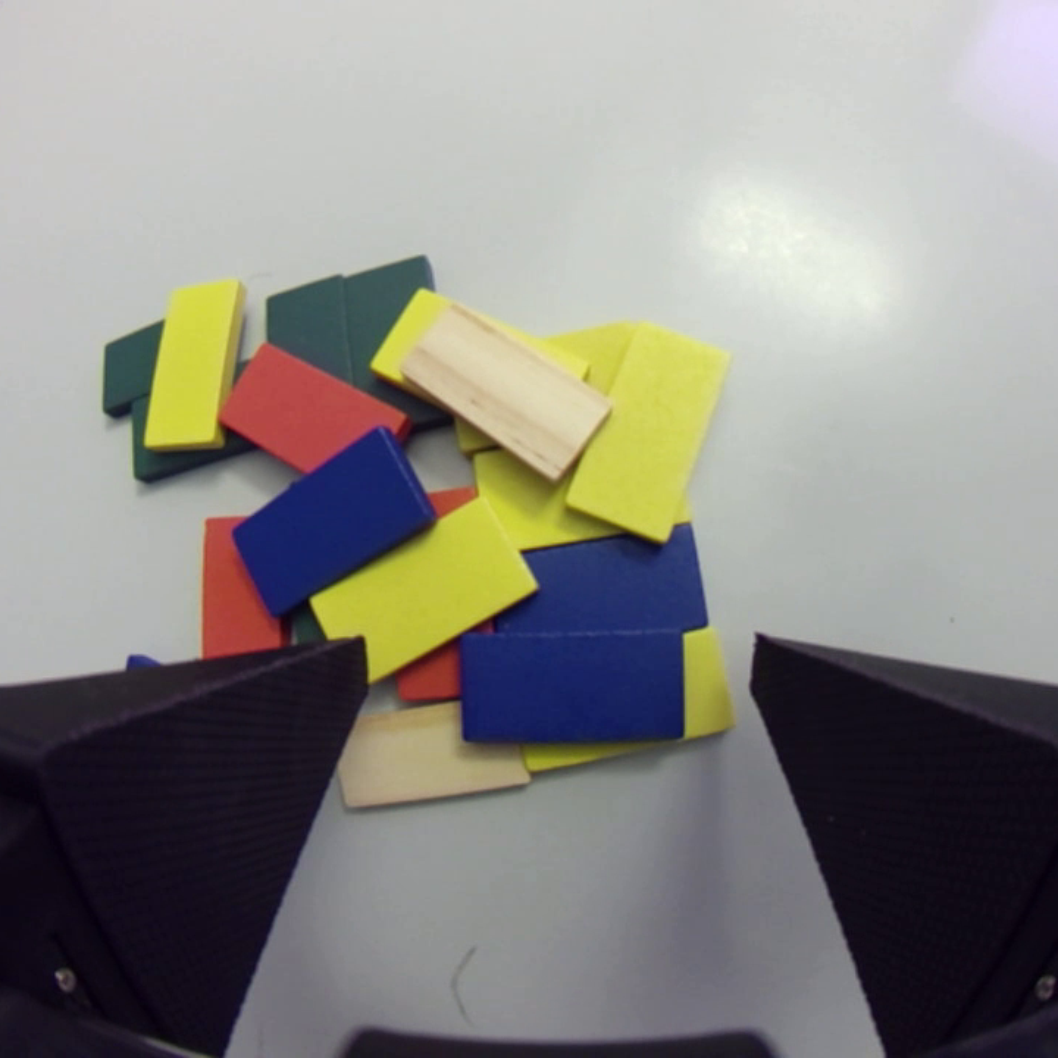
Which way the yellow brick located at <194, 369> moves to reach the blue wooden domino brick located at <573, 685>, left or right in the image: right.
The yellow brick located at <194, 369> is the target; the vertical direction the blue wooden domino brick located at <573, 685> needs to travel in the image is up.
